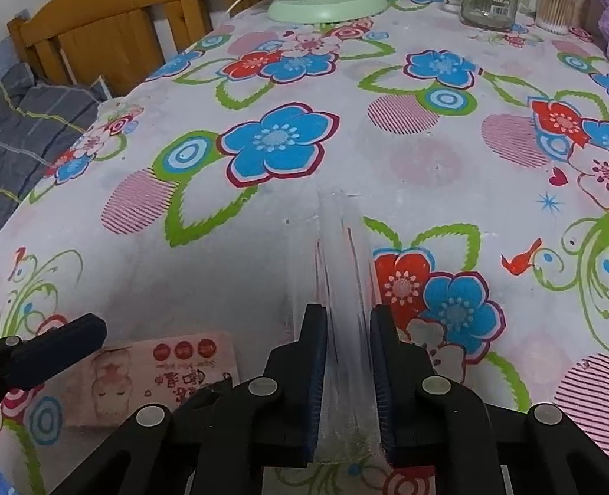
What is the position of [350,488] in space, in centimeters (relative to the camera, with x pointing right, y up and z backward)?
(1.4, -9.1, -11.4)

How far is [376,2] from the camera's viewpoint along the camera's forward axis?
15.92 inches

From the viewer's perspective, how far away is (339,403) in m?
0.117

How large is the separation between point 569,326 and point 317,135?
194 millimetres

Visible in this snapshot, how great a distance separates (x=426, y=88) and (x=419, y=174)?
11.3cm

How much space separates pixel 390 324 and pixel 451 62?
297 millimetres

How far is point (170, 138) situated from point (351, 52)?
19.7 cm

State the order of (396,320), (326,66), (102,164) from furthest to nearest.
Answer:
(326,66)
(102,164)
(396,320)

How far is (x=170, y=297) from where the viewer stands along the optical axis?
0.177 m

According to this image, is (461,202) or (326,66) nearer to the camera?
(461,202)

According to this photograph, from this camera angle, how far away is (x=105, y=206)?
22.7 cm

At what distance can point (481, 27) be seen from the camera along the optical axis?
356mm

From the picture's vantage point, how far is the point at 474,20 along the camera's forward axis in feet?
1.157

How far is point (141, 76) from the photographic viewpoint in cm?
75.5

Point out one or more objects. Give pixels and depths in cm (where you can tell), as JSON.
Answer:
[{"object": "cotton-swab cup", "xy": [556, 6], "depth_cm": 32.3}, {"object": "clear plastic pouch", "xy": [340, 269]}]

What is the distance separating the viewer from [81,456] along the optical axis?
0.127m

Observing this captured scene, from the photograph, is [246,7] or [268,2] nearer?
[268,2]

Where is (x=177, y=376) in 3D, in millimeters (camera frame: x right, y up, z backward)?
(-54, -54, -141)
